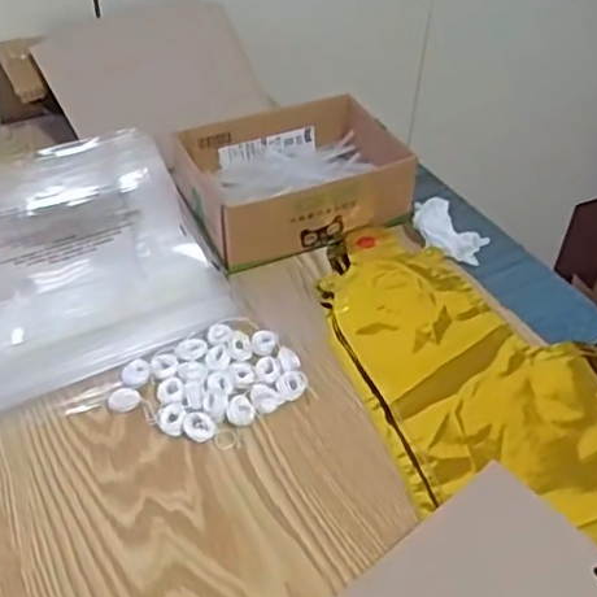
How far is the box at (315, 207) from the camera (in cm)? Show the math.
Endpoints: (187, 207), (408, 147)
Real span: about 20.8 cm
Span in the image = sqrt((408 - 187)^2 + (207 - 147)^2) = 229 px
Focal length: about 740 px
Depth = focal length * real span / span in the image = 740 * 20.8 / 229 = 67.2 cm
